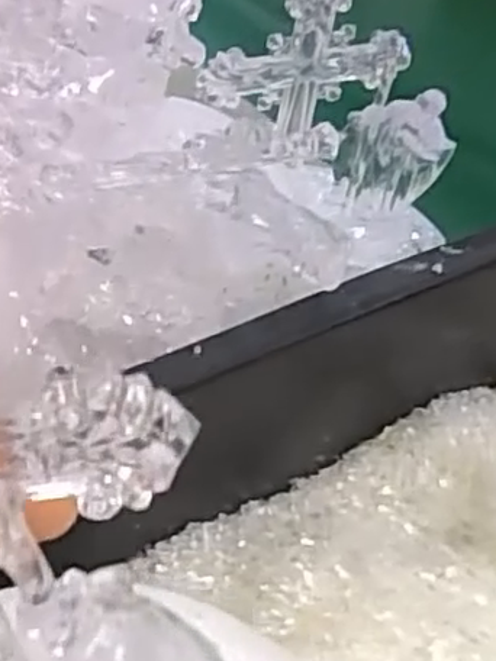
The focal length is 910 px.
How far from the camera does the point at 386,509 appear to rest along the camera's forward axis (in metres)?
0.311

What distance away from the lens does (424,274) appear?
0.274m

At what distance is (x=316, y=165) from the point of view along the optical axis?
0.386 m

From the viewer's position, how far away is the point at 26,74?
27.0cm

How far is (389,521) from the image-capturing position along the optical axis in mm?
311

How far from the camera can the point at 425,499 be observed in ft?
1.022

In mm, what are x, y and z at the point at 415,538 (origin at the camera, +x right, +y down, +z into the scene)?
(53, 67, 308)

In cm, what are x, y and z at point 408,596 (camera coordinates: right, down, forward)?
(4.5, 7.6, 27.2)

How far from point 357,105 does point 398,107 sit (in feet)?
0.059

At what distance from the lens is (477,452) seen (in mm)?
315

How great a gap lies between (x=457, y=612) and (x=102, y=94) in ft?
0.631

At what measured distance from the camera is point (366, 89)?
36.7 cm

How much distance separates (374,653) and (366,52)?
0.716 feet

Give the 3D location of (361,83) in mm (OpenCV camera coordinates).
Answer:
(45, -99, 364)

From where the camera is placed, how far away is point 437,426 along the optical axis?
31.1cm
